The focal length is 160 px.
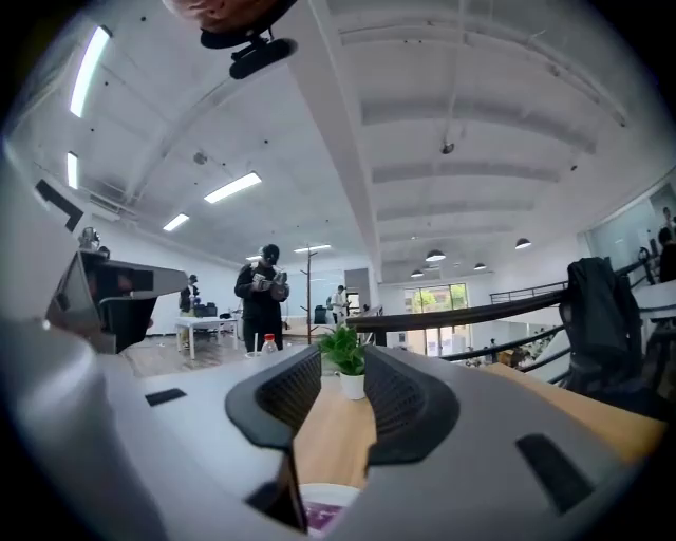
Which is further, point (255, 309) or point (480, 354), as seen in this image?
point (255, 309)

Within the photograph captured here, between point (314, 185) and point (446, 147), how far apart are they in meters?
2.397

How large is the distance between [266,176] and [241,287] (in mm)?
2346

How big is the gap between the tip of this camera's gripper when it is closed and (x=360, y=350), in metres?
0.379

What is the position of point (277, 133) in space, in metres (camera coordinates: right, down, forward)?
(-0.920, -1.927, 1.799)

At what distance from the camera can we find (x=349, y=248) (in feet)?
17.681

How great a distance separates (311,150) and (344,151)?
1.697m

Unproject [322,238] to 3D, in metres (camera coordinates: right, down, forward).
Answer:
(-0.636, -1.006, 5.334)

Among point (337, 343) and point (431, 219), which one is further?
point (431, 219)

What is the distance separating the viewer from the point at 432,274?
18.310ft

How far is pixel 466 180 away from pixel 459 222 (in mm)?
1918

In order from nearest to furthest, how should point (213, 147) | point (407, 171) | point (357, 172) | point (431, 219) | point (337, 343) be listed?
point (337, 343) < point (357, 172) < point (213, 147) < point (407, 171) < point (431, 219)

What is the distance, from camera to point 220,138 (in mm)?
1639

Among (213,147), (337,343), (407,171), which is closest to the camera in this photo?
(337,343)

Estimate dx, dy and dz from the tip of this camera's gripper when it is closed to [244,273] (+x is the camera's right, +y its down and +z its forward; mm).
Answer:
(-897, -4, 1250)

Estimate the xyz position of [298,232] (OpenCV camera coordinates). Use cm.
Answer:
(-136.2, -110.6, 489.3)

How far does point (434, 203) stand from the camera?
350.0 cm

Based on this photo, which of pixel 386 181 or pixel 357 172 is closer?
pixel 357 172

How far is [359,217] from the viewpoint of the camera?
1.834 m

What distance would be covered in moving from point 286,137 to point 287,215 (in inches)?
85.56

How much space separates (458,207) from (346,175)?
13.256 ft

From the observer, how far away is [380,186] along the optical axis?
120.02 inches

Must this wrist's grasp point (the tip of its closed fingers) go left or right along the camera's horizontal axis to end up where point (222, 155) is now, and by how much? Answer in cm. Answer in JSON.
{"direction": "left", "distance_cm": 194.9}

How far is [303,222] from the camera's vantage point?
4337 mm

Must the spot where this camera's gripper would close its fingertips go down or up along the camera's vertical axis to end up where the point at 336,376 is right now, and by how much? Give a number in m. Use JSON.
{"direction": "down", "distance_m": 0.414}

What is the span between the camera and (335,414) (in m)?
0.346

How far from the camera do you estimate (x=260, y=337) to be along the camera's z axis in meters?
1.284
